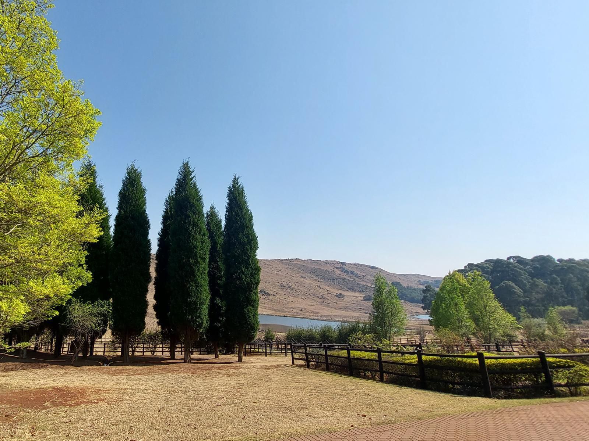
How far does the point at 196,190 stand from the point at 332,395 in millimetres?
17650

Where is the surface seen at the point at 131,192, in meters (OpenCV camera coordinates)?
(-11.91, -2.09, 21.83)

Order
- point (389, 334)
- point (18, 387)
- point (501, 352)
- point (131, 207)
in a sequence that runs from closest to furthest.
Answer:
point (18, 387) → point (501, 352) → point (131, 207) → point (389, 334)

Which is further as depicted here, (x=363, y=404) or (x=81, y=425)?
(x=363, y=404)

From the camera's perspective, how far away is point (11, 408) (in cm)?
730

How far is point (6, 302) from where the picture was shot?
7.04 meters

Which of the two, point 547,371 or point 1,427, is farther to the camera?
point 547,371

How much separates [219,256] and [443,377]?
65.6ft

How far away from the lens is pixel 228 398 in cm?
873

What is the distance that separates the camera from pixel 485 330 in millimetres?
29688

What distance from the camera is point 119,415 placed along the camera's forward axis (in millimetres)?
6965

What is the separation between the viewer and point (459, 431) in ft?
18.8

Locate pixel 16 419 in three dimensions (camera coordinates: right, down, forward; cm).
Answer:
(-604, 434, 648)

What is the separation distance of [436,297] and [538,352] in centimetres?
3344

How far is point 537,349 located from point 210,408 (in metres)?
13.0

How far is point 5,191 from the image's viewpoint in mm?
7164

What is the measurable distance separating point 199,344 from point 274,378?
17335 millimetres

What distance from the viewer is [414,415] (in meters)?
6.80

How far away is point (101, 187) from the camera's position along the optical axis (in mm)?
23297

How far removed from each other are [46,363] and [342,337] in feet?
85.0

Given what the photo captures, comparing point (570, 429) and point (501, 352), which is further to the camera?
point (501, 352)

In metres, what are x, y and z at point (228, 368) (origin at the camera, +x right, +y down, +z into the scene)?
(-3.63, 8.11, 16.30)

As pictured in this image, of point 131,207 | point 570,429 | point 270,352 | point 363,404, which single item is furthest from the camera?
point 270,352
